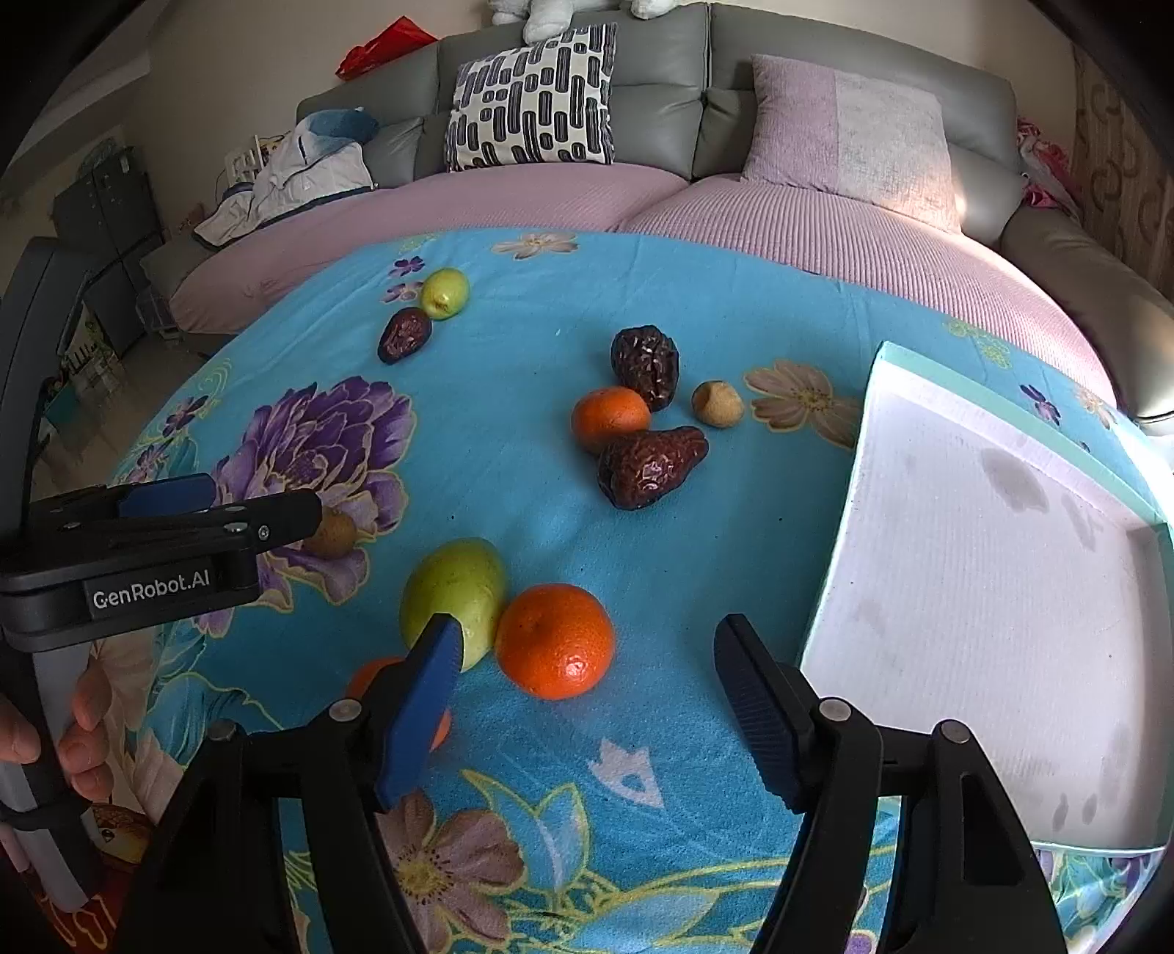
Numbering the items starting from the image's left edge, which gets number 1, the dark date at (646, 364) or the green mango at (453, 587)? the green mango
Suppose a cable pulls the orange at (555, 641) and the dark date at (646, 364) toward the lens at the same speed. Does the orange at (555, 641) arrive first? yes
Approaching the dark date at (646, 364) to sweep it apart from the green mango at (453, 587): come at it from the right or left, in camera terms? left
